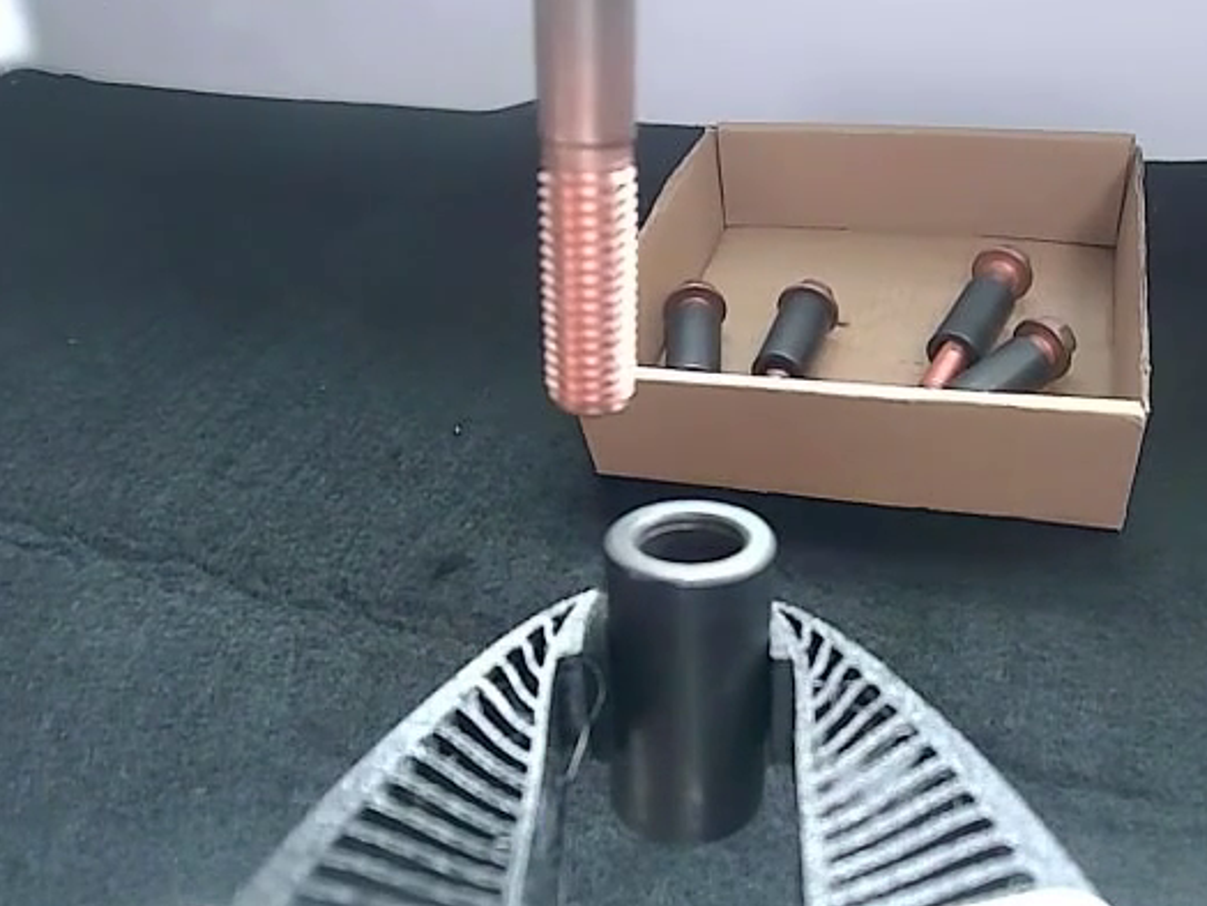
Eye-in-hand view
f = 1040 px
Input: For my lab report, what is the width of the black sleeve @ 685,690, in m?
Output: 0.02 metres.
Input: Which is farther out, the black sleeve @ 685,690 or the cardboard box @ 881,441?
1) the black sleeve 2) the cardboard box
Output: 2)
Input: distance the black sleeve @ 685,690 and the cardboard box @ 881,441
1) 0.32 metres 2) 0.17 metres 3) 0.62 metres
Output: 2)
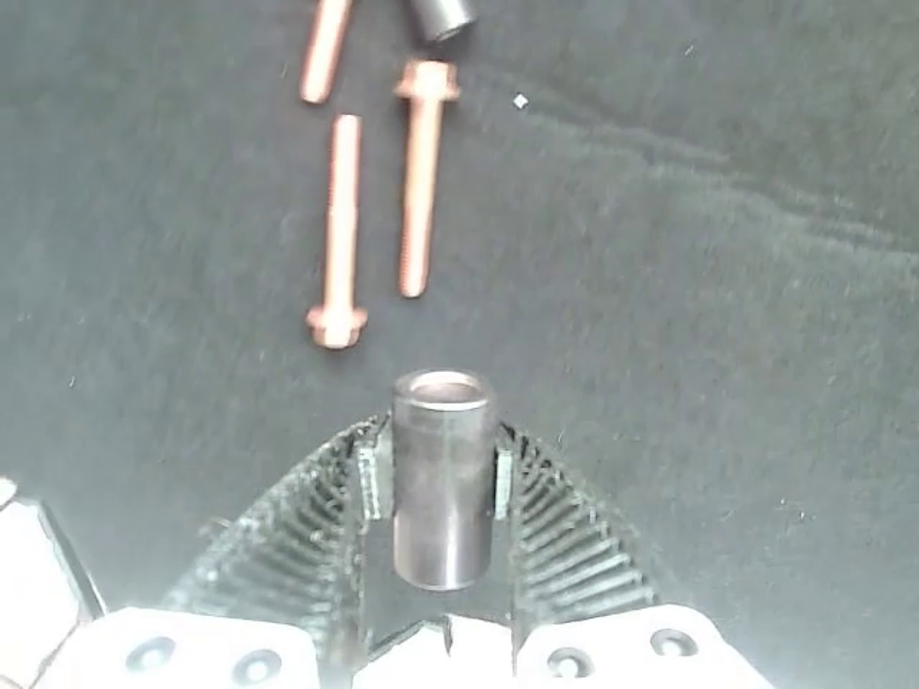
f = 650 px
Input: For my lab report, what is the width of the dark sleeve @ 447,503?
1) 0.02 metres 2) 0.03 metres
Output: 1)
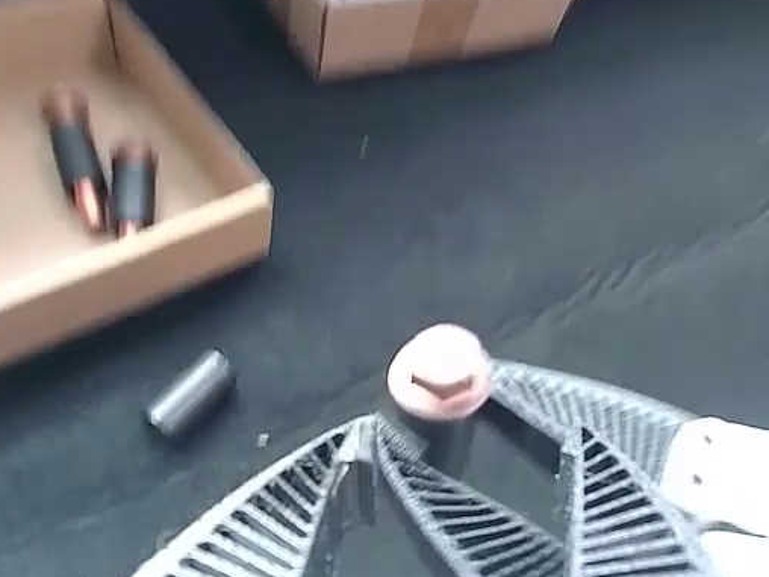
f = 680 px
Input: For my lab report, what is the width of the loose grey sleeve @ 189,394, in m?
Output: 0.02 metres.
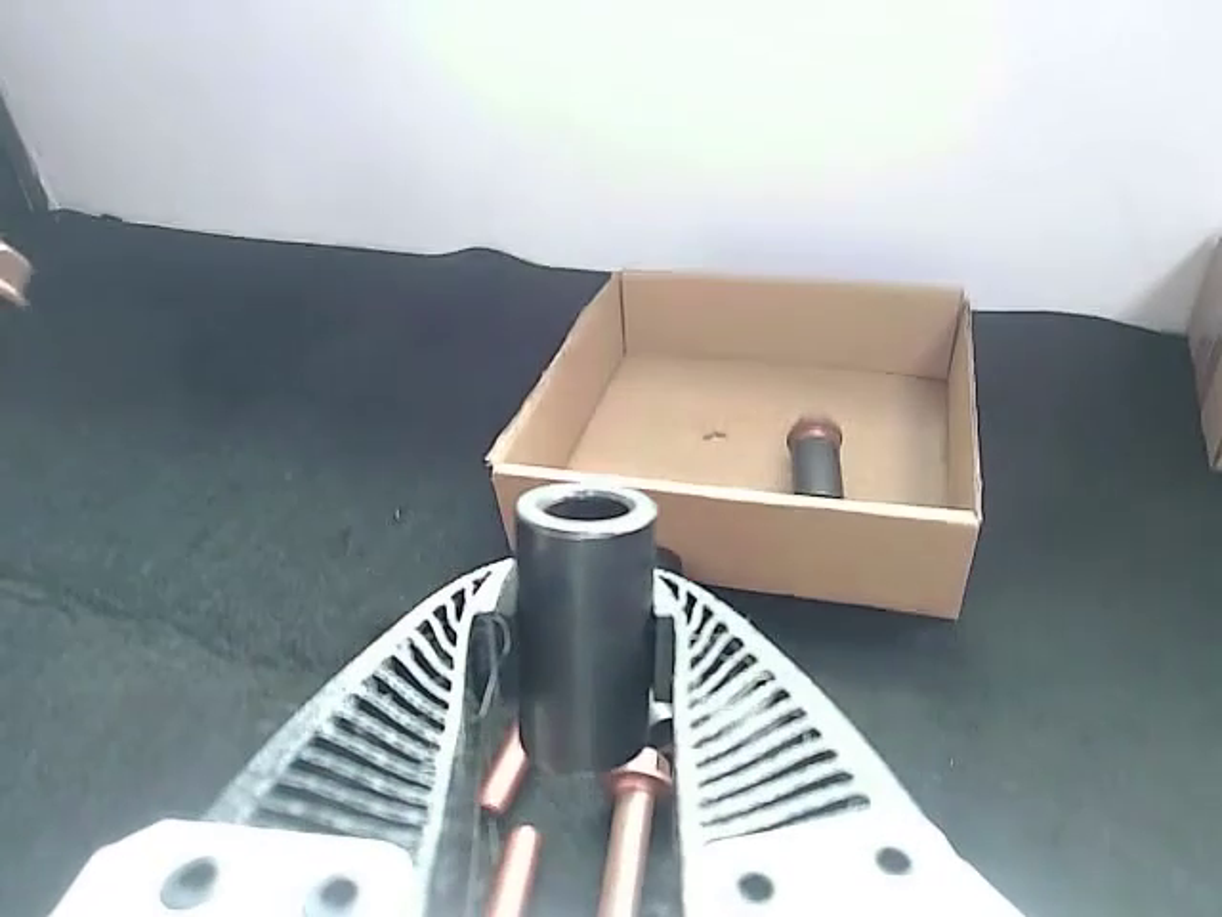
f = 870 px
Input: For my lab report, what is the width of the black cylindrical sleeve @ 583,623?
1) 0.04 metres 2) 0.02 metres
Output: 2)
